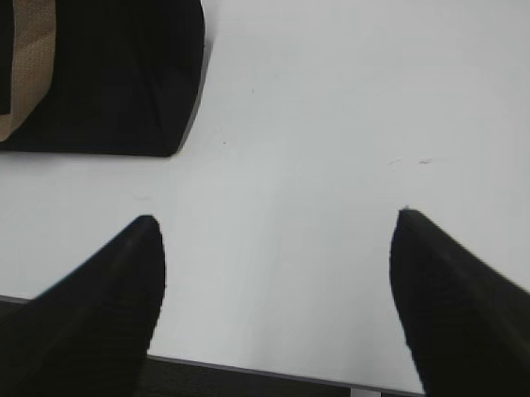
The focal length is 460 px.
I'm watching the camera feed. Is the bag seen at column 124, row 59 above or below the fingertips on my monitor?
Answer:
above
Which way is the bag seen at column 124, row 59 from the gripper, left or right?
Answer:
left
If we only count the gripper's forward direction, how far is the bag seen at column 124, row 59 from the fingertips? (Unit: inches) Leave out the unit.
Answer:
8.5
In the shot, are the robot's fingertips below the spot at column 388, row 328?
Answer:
no
